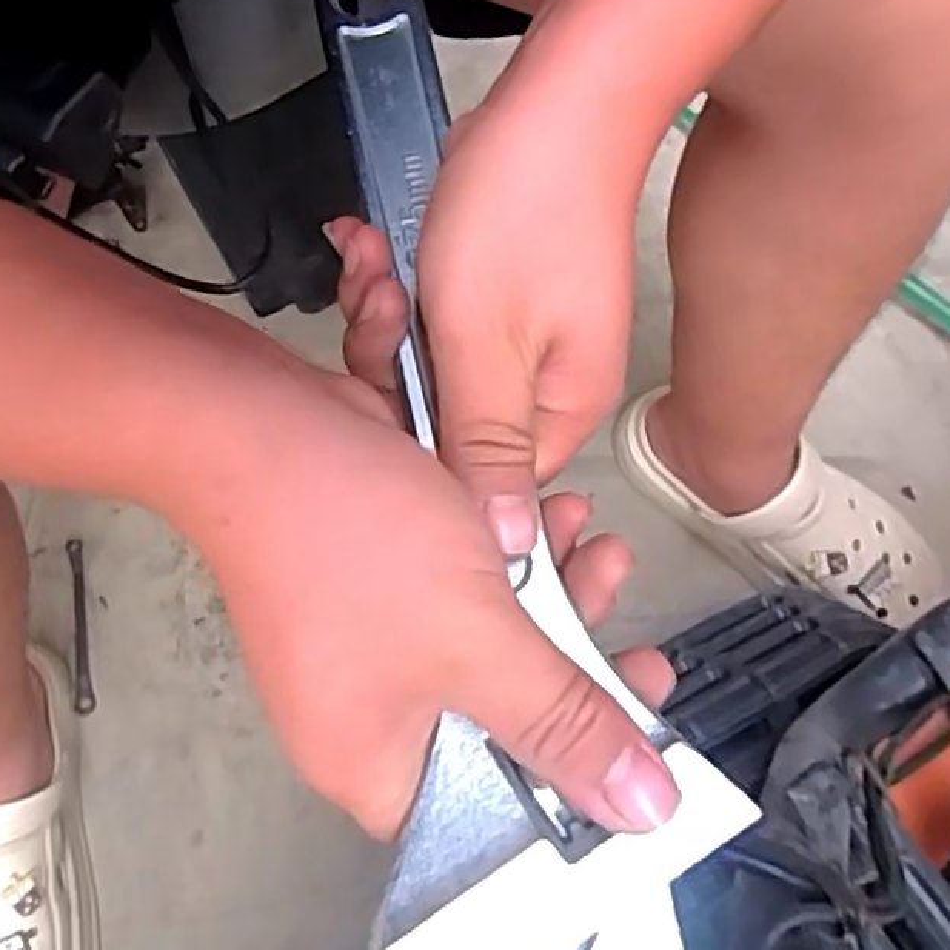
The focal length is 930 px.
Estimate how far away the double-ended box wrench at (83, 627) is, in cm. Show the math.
Edges: (75, 537), (86, 716)
Physical size parallel to the image plane ~ 14.7 cm
Size in pixels = sqrt((86 - 75)**2 + (716 - 537)**2) = 179 px
Distance = focal length * physical size / size in pixels = 930 * 14.7 / 179 = 76.4 cm
